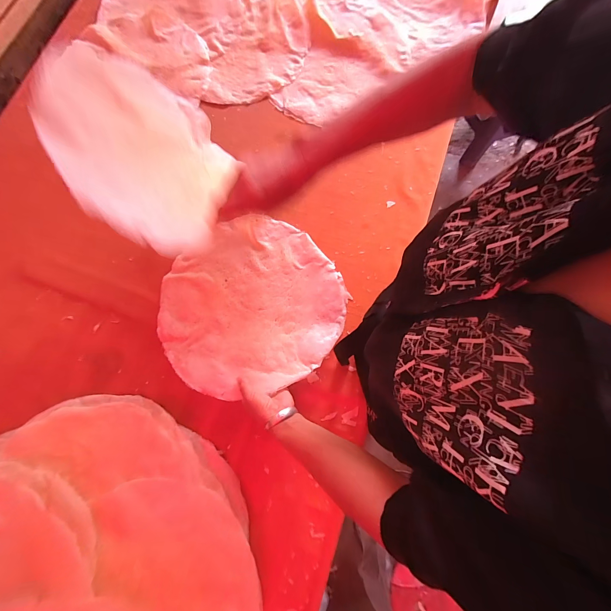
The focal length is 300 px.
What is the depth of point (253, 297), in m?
0.546
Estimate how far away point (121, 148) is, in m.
0.411
